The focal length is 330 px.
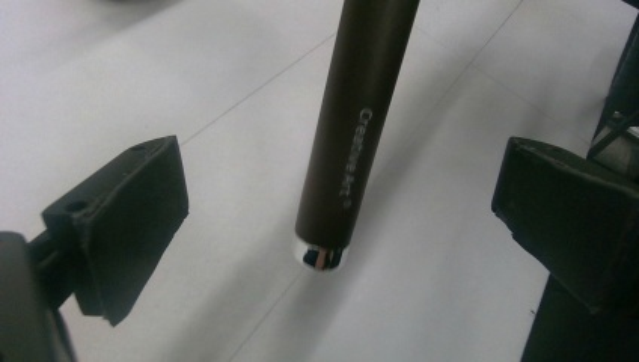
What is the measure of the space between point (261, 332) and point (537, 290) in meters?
0.151

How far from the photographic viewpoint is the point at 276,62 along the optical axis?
0.219 metres

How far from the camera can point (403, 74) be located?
0.240 meters

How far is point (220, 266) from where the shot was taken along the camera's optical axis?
0.152 meters

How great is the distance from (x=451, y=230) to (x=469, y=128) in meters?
0.082

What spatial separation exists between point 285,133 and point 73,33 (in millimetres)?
142

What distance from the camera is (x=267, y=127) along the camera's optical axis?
19.3cm

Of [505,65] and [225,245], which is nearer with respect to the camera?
[225,245]

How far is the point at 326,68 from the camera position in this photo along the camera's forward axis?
0.226m

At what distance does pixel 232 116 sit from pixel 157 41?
0.243 ft

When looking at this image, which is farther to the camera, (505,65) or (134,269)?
(505,65)

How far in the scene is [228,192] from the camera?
16.9cm

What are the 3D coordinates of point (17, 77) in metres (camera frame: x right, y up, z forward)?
(-0.162, 0.056, 0.174)

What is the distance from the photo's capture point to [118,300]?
0.218 ft

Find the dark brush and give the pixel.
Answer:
(354, 136)

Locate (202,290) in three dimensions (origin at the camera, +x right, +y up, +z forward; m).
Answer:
(-0.052, -0.049, 0.145)

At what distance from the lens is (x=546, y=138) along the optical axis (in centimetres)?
24.1
